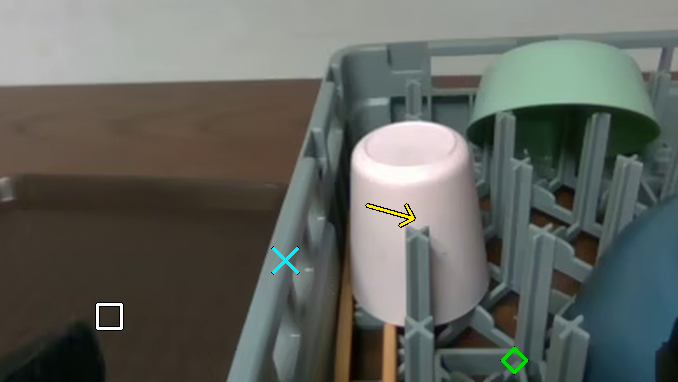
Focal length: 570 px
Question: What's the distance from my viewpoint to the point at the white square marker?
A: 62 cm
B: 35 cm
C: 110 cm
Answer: B

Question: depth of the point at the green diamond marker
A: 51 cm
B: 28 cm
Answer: B

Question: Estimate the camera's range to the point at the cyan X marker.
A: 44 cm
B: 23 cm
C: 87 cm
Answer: B

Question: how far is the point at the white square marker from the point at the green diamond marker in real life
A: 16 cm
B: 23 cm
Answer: B

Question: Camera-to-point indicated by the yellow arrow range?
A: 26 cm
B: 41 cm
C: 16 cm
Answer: A

